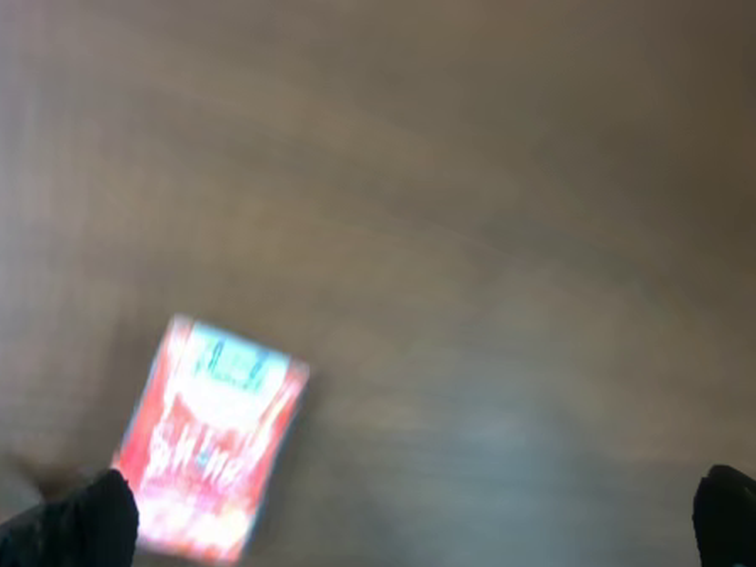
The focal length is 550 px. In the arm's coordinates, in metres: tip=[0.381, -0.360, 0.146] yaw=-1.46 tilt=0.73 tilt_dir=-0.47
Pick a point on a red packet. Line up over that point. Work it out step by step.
Red packet: at (212, 417)
Where the gripper would land: (270, 432)
Error right in the image ≈ -0.021 m
Error up in the image ≈ 0.005 m
Image right, in the arm's axes = (cos(yaw), sin(yaw)) = (cos(-1.46), sin(-1.46)) = (0.111, -0.994)
Image up, in the arm's axes = (-sin(yaw), cos(yaw)) = (0.994, 0.111)
Move = error right × image right + error up × image up = -0.021 × (0.111, -0.994) + 0.005 × (0.994, 0.111) = (0.003, 0.021) m
Target = tip + move = (0.381, -0.360) + (0.003, 0.021) = (0.384, -0.339) m
Length of the move = √(0.003² + 0.021²) = 0.021 m
Already lined up (within 0.02 m)? 0.021 ≥ 0.02, so no
